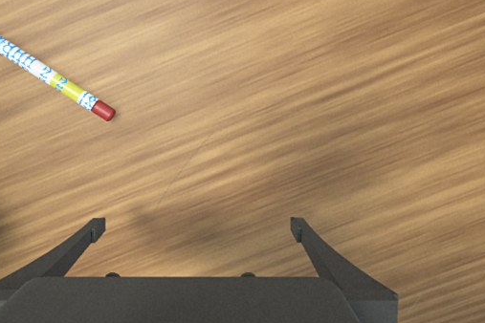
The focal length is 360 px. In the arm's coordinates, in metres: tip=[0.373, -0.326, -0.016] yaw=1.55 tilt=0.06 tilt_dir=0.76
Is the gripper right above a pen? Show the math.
Pen: pixel (24, 59)
Where the gripper would land: (198, 196)
Error right in the image ≈ -0.087 m
Error up in the image ≈ 0.074 m
Image right, in the arm's axes = (cos(yaw), sin(yaw)) = (cos(1.55), sin(1.55)) = (0.021, 1.000)
Image up, in the arm's axes = (-sin(yaw), cos(yaw)) = (-1.000, 0.021)
Move = error right × image right + error up × image up = -0.087 × (0.021, 1.000) + 0.074 × (-1.000, 0.021) = (-0.076, -0.085) m
Goal = tip + move = (0.373, -0.326) + (-0.076, -0.085) = (0.297, -0.411) m
Length of the move = √((-0.076)² + (-0.085)²) = 0.114 m
Lined up (within 0.02 m)? 0.114 ≥ 0.02, so no
